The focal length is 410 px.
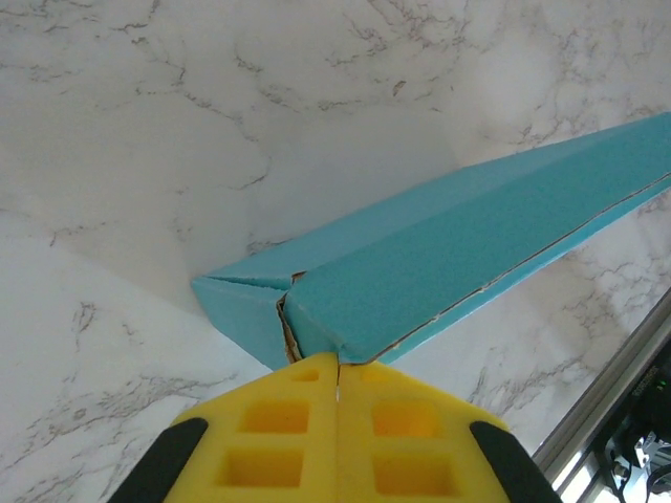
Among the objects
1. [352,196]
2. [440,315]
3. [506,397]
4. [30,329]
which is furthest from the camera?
[506,397]

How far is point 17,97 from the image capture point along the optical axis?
0.573 feet

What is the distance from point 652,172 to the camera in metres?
0.164

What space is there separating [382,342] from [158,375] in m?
0.147

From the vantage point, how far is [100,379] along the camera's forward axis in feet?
0.619

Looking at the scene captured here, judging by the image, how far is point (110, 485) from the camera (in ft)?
0.625

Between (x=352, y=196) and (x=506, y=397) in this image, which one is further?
(x=506, y=397)

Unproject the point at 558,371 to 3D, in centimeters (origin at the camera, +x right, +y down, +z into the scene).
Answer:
(19.4, 10.5, 35.2)

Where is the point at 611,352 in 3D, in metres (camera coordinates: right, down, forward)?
(0.268, 0.099, 0.392)

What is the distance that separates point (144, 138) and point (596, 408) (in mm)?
435

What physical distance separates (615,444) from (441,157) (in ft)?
1.055

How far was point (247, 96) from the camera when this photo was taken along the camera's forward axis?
0.223 meters

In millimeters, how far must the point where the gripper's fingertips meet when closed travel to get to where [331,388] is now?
21

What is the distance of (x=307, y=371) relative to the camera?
0.269ft

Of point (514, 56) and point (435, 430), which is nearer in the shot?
point (435, 430)

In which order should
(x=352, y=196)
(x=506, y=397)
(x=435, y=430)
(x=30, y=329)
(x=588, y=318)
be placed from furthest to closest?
(x=588, y=318) > (x=506, y=397) > (x=352, y=196) > (x=30, y=329) > (x=435, y=430)

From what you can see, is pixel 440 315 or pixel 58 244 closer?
pixel 440 315

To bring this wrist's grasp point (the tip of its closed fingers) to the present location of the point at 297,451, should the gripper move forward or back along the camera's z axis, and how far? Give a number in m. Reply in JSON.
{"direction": "back", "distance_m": 0.038}

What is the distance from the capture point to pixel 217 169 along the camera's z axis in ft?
0.705

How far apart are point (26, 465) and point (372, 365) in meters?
0.181

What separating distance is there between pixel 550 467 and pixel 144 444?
332 millimetres

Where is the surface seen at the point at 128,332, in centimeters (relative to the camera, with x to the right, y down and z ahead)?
(-9.8, 4.0, 19.5)

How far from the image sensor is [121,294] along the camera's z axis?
193mm

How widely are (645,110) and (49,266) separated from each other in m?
0.534

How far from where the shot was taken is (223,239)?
0.216 m

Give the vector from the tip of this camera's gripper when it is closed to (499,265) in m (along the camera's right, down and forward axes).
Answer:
(0.048, -0.025, 0.025)

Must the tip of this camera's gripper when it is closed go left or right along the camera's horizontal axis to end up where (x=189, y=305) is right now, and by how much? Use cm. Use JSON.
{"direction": "left", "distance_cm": 7.4}
